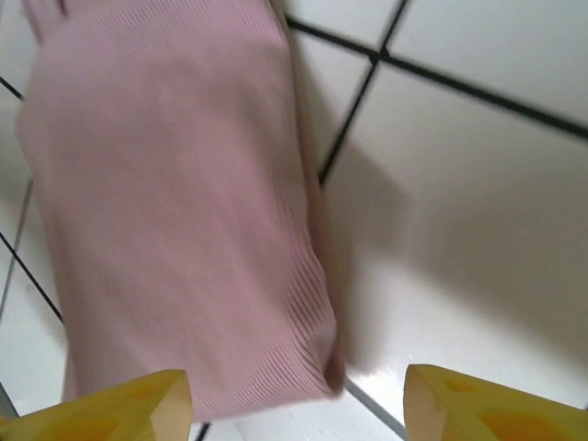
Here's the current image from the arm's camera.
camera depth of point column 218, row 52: 17.4 centimeters.
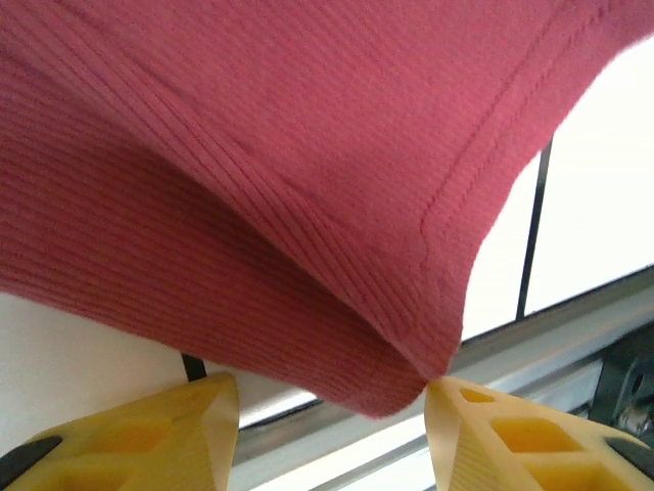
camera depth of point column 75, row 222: 6.4 centimeters.
